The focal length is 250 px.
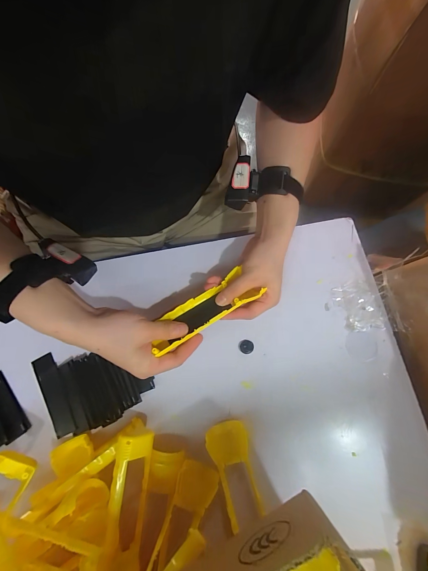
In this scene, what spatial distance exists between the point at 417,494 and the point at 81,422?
0.44 meters

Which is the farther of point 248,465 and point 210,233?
point 210,233

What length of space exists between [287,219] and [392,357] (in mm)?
252

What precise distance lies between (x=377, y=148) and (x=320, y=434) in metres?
0.84

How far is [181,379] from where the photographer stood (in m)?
0.35

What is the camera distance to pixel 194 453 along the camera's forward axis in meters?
0.32

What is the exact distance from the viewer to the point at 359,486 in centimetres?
31.8

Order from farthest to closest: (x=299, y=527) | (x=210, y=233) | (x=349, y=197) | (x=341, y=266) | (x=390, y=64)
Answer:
(x=349, y=197) > (x=390, y=64) > (x=210, y=233) > (x=341, y=266) > (x=299, y=527)

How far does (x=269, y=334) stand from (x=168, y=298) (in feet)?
0.53

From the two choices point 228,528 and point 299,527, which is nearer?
point 299,527

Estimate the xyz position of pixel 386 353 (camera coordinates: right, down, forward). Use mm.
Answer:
(250, 99, 356)

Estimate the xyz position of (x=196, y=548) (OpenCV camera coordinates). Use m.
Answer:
(-0.019, 0.284, 0.265)

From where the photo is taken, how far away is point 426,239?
58.2 centimetres

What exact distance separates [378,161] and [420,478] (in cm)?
86.1

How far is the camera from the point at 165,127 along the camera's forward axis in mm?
253

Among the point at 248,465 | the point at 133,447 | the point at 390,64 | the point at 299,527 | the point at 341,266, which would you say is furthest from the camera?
the point at 390,64

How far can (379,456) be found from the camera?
32.4 cm

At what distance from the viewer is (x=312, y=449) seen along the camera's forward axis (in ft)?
1.07

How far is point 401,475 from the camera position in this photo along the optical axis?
12.52 inches

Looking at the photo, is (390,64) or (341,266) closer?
(341,266)

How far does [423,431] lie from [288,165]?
0.40m

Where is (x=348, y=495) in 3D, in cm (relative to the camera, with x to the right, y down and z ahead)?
(17.3, 27.0, 31.6)

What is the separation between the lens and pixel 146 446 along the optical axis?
0.29 meters
